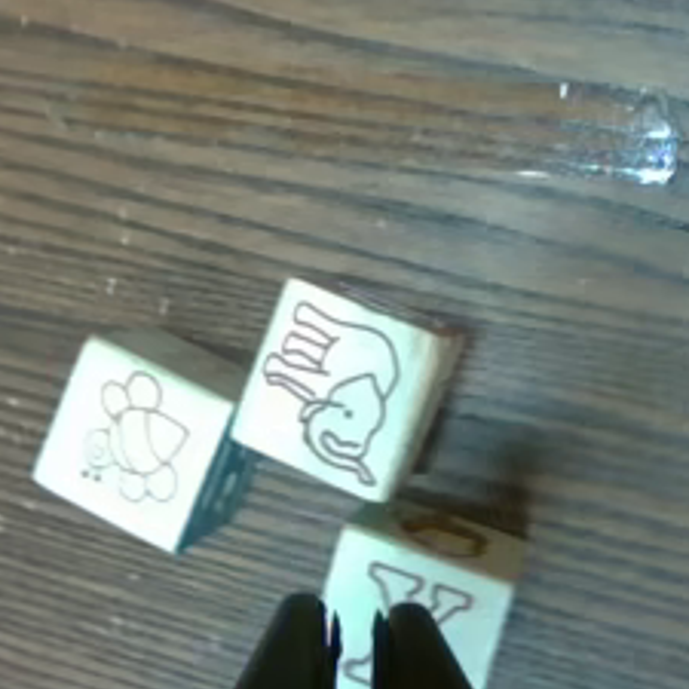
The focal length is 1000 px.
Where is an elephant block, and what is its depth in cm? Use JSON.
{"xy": [350, 387], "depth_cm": 16.8}
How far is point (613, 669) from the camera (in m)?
0.19
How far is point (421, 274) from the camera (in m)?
0.20
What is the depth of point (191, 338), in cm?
20.6
